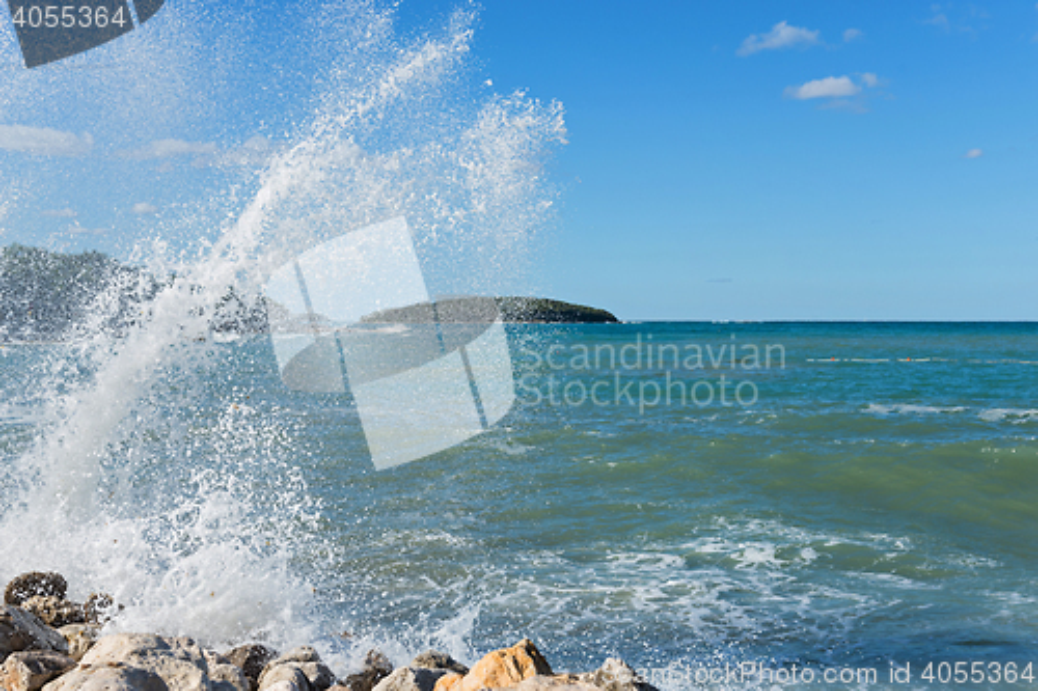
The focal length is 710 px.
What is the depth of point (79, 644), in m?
5.533
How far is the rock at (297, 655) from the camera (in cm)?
524.2
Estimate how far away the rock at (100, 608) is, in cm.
648.4
